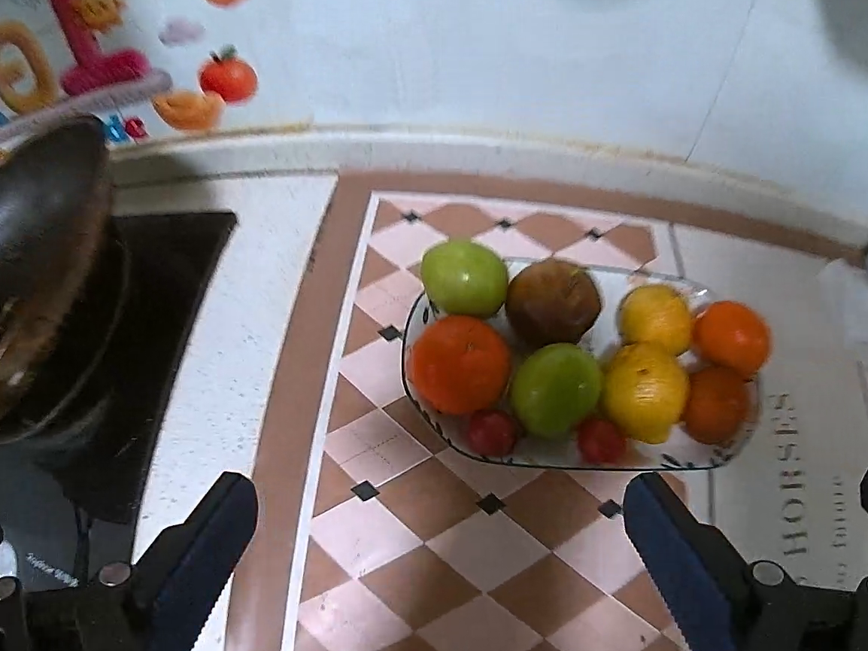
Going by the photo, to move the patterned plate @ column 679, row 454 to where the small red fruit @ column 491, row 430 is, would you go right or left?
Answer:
left
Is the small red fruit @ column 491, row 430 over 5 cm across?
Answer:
nope
